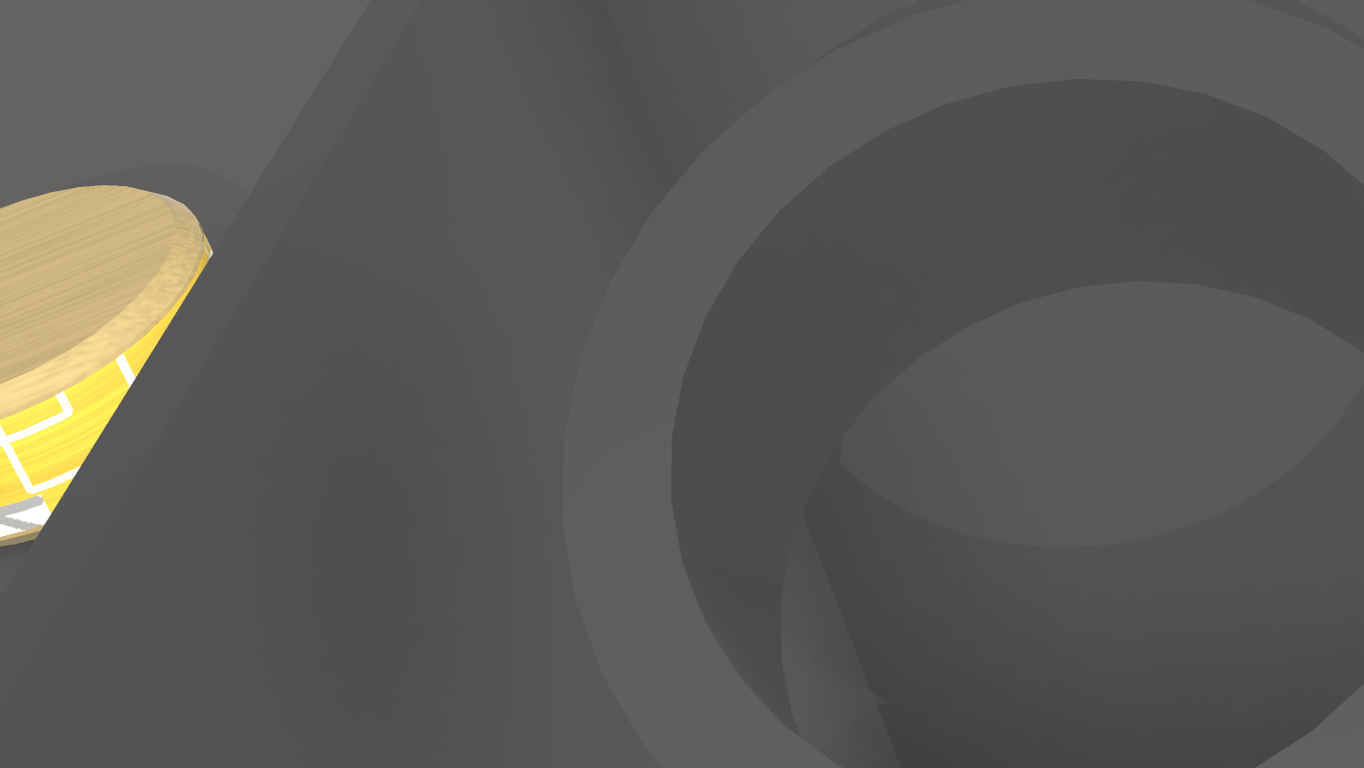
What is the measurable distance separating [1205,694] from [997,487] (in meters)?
0.05

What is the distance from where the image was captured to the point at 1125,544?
1.577ft

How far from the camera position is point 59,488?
0.66m

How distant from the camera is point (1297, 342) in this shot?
0.45 meters

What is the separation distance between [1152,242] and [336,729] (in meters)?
0.10

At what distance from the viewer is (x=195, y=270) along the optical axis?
2.219ft

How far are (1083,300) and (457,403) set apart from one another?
0.10 metres

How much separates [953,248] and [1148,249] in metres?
0.02

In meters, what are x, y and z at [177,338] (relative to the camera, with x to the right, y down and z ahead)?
(-0.052, -0.005, 0.349)

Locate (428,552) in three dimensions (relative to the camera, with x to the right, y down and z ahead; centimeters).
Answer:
(-2.9, 1.9, 38.2)

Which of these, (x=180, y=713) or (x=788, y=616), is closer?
(x=180, y=713)

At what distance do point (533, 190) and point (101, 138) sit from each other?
41.8 cm

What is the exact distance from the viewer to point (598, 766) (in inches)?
16.43

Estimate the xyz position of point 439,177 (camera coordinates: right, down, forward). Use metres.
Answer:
(-0.028, -0.024, 0.397)

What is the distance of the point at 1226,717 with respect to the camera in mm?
495

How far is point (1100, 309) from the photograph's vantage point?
458 millimetres

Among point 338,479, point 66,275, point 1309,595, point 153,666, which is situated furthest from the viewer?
point 66,275

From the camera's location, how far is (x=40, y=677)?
309 mm

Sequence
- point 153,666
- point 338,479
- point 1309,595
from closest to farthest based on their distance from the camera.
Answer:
1. point 153,666
2. point 338,479
3. point 1309,595

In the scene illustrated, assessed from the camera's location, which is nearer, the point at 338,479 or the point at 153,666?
the point at 153,666

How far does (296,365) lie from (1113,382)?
144 millimetres

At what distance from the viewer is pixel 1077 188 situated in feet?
1.18

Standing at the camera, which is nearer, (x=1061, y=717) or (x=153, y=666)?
(x=153, y=666)
